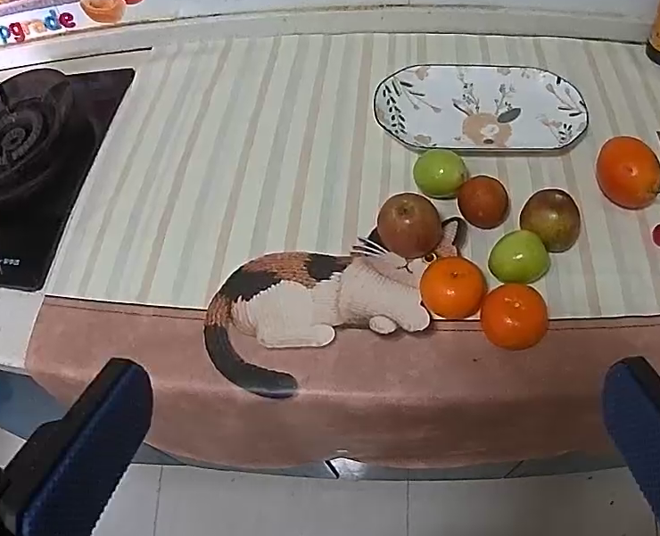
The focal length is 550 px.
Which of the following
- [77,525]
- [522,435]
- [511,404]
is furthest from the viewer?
[522,435]

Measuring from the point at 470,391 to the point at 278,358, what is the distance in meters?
0.188

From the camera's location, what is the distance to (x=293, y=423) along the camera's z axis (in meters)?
0.559

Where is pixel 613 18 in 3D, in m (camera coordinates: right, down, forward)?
(0.440, -0.382, 0.707)

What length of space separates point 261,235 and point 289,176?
8.9 cm

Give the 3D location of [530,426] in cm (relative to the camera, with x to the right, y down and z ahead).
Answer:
(20.5, 17.1, 53.3)

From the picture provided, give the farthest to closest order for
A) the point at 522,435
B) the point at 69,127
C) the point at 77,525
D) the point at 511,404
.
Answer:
the point at 69,127 > the point at 522,435 > the point at 511,404 > the point at 77,525

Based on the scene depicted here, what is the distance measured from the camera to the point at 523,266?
0.516 meters

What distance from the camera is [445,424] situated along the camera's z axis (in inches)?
20.90

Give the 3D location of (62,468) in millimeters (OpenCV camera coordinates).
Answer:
(-47, 36, 84)

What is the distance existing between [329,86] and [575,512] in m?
1.055

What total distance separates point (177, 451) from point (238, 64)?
565 mm

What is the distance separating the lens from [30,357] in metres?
0.562

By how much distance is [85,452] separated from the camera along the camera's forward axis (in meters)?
0.092

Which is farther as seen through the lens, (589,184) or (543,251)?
(589,184)

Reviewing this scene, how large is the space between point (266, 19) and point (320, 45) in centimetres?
9.8

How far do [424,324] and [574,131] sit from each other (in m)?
0.320

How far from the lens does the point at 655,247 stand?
1.794 ft

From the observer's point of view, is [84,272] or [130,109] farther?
[130,109]

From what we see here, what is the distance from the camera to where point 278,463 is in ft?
2.214

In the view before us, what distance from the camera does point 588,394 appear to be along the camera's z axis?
18.98 inches

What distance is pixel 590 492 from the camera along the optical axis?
43.32 inches

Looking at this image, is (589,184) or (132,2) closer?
(589,184)
